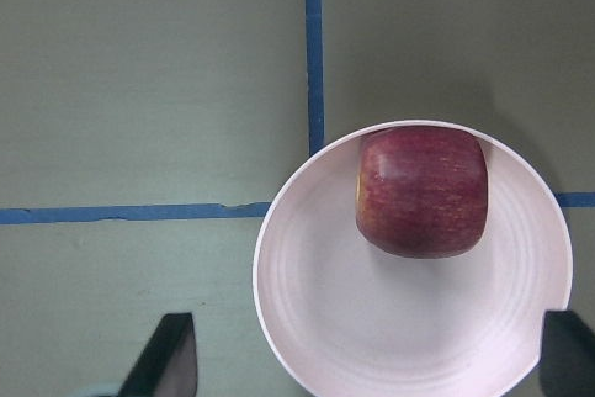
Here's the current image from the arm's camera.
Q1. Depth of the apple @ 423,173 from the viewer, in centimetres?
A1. About 29.2 cm.

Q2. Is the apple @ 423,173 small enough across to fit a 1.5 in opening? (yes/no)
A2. No.

